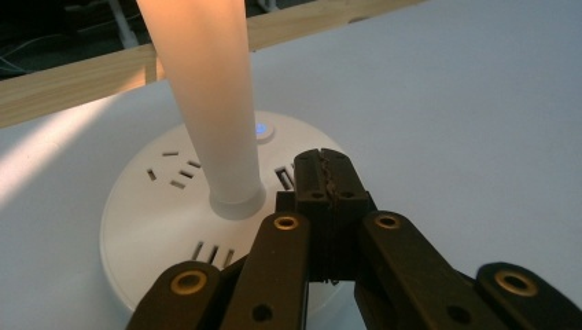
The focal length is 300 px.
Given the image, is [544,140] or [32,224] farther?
[544,140]

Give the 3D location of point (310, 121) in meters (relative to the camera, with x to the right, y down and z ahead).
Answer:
(0.014, -0.030, 0.206)

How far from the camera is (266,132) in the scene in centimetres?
15.5

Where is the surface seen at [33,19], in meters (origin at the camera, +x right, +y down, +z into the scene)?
(-1.214, -0.684, 1.397)

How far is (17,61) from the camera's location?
4.517 feet

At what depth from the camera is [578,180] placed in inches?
7.10

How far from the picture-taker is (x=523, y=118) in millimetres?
213

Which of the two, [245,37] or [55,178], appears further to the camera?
[55,178]

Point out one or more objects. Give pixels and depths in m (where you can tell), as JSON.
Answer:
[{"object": "stem", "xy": [212, 103], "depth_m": 0.080}, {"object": "blue-lit button", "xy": [261, 128]}]

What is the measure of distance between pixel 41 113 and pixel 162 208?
0.631 feet

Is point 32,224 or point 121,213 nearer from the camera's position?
point 121,213

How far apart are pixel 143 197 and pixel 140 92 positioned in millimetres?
125

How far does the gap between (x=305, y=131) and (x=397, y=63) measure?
0.468ft

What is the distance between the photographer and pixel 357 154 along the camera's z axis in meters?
0.189

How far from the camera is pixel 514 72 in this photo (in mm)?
249

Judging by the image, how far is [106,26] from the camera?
5.169 feet

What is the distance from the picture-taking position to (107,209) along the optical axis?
12.7cm

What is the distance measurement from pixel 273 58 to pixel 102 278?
199 mm
